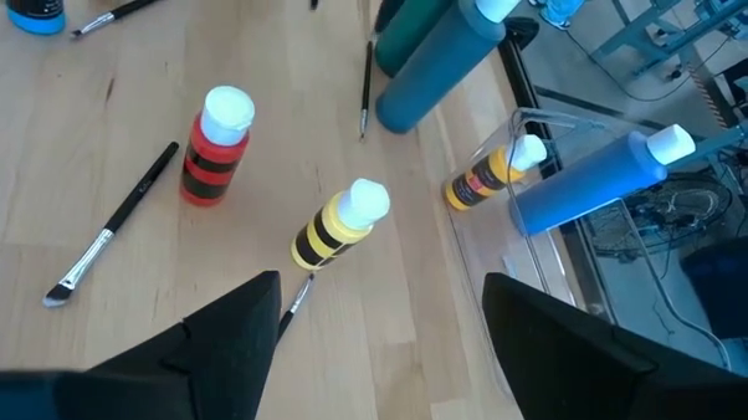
Input: Viewed from the camera, which direction does the yellow-and-black paint bottle at column 341, row 225 move if it trades places with the red bottle at column 219, row 132: left or right?
Output: left
Input: Reading this image like a line of Arabic text, which would you reach first, the red bottle at column 219, row 132 or the blue bottle at column 621, row 168?
Output: the blue bottle
Input: Someone behind the camera has a finger on the paintbrush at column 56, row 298. Should I tell them to slide it right or left to reach the yellow bottle at column 476, row 185?
Output: right
Input: Between the claim that the blue bottle at column 621, row 168 is further left than the yellow bottle at column 476, row 185 and the claim that the yellow bottle at column 476, row 185 is further left than the blue bottle at column 621, row 168, which is correct, the first claim or the second claim?
Output: the second claim
Input: Measuring distance in pixels from the image's bottom edge, which of the yellow-and-black paint bottle at column 341, row 225 or the paintbrush is farther?
Output: the yellow-and-black paint bottle
Input: In the camera image, which side of the paintbrush, right or left, is the one farther from the gripper?
Output: left
